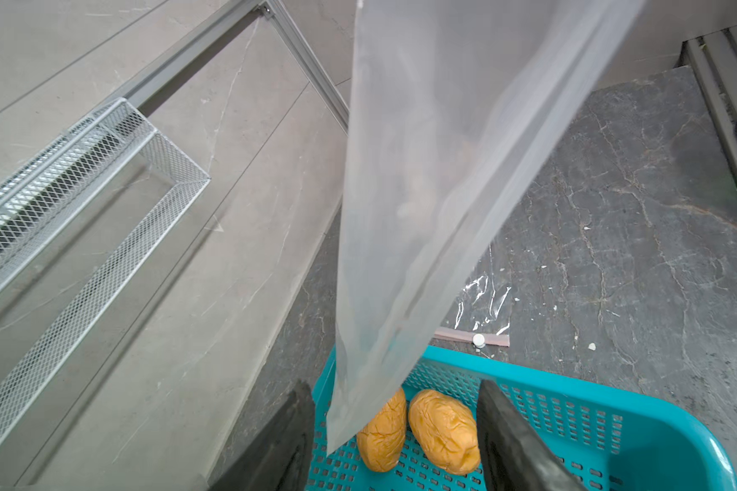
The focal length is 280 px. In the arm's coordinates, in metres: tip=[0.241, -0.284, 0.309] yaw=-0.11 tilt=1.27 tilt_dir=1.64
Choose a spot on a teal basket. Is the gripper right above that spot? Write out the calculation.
Teal basket: at (638, 450)
Spot straight below the gripper: (546, 482)
Offset right in the image ~ 0.084 m
Offset up in the image ~ 0.013 m
Image right, in the arm's axes = (cos(yaw), sin(yaw)) = (cos(-0.11), sin(-0.11)) = (0.994, -0.110)
Image up, in the arm's axes = (-sin(yaw), cos(yaw)) = (0.110, 0.994)
Move = offset right * image right + offset up * image up = 0.084 * (0.994, -0.110) + 0.013 * (0.110, 0.994) = (0.085, 0.004) m
New position = tip + move = (0.241, -0.284) + (0.085, 0.004) = (0.326, -0.280) m
Distance to move = sqrt(0.085**2 + 0.004**2) = 0.085 m
Lined up (within 0.02 m)? 0.085 >= 0.02, so no
